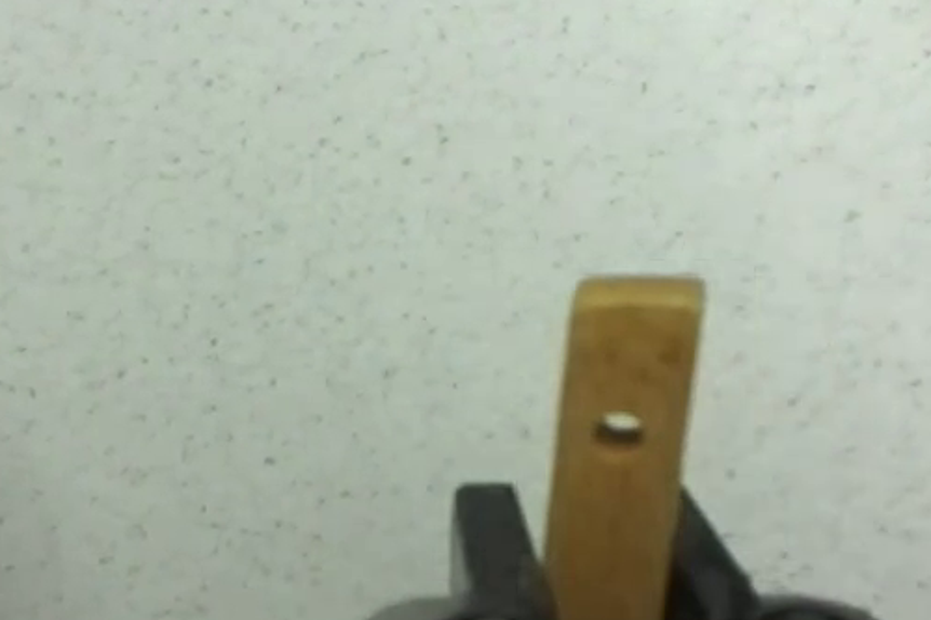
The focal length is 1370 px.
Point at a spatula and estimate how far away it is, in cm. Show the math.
Location: (619, 518)
Endpoints: (546, 512), (679, 527)
Size in the image = sqrt((679 - 546)^2 + (527 - 512)^2) = 134 px
Real size ≈ 1.3 cm
Distance = focal length * real size / size in the image = 1370 * 1.3 / 134 = 13.3 cm
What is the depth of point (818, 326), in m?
0.302
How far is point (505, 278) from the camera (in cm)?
32.1
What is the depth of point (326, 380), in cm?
33.1
